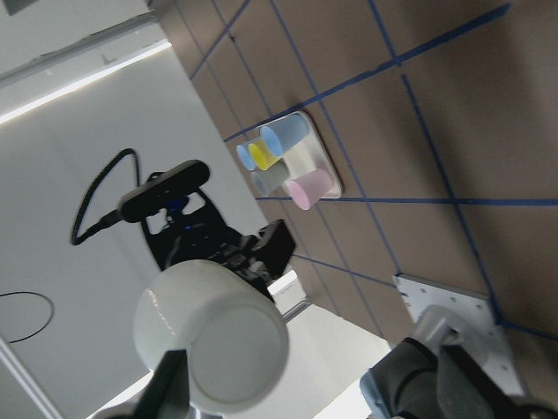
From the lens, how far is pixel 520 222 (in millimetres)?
567

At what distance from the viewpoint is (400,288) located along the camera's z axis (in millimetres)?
930

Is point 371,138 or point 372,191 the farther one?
point 372,191

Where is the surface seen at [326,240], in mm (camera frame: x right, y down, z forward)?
(136, 88, 1172)

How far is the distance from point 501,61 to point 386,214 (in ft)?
1.360

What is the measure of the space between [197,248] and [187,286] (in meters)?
0.080

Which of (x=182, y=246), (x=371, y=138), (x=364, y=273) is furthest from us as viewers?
(x=364, y=273)

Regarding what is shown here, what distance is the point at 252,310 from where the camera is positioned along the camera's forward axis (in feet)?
0.837

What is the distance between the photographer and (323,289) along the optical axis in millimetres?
1426

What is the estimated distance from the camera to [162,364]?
0.438 feet

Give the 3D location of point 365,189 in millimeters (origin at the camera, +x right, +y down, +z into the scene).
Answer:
(180, -42, 854)

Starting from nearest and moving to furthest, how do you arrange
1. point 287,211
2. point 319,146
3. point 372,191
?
point 372,191 < point 319,146 < point 287,211

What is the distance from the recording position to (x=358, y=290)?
1176 mm

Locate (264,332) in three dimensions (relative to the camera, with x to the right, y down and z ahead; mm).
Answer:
(-9, 77, 257)

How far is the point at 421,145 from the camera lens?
2.125ft

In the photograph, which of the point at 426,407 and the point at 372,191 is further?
the point at 372,191

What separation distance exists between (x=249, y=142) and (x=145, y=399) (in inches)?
37.65

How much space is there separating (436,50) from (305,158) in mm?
499

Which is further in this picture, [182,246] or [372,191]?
[372,191]

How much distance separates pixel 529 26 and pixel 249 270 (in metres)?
0.382

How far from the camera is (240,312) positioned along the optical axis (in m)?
0.253

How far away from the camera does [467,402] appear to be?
0.122 metres

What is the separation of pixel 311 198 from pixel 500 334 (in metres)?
0.445
